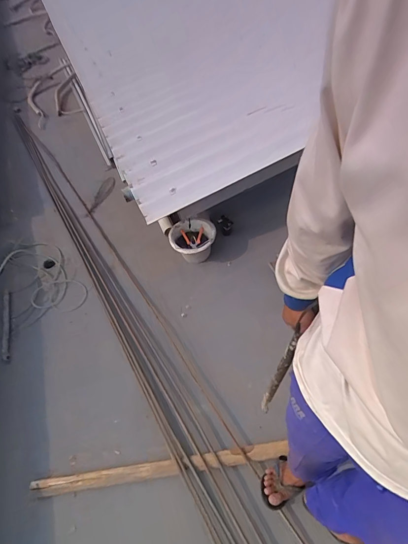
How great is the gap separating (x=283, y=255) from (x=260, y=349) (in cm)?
95.5

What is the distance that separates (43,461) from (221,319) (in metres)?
0.90

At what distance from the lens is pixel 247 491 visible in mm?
1115

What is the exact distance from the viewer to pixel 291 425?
0.66 m

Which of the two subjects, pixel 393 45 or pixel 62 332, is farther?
pixel 62 332

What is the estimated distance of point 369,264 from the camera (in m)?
0.28

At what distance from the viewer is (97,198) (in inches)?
87.55

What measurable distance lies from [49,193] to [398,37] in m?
2.49

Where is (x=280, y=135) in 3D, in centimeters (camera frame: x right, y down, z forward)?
(41.6, -74.0, 179.8)

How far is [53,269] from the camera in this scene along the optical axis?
6.071 ft

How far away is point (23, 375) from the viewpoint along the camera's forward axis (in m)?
1.48

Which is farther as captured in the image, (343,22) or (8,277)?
(8,277)

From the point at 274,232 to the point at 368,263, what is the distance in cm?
160.0

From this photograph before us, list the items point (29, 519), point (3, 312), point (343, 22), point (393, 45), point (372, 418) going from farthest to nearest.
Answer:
point (3, 312) → point (29, 519) → point (372, 418) → point (343, 22) → point (393, 45)

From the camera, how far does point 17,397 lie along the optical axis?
4.626 ft

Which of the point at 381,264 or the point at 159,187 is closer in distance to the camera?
the point at 381,264

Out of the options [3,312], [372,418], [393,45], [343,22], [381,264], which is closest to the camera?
[393,45]

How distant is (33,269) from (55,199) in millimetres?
698

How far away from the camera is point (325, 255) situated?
438 millimetres

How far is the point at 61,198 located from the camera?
2.34 meters

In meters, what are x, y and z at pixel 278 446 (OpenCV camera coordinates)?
(0.265, 0.619, 1.176)

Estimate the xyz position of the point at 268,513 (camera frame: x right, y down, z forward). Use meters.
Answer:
(0.210, 0.782, 1.073)

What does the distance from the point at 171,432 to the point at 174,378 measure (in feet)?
0.69
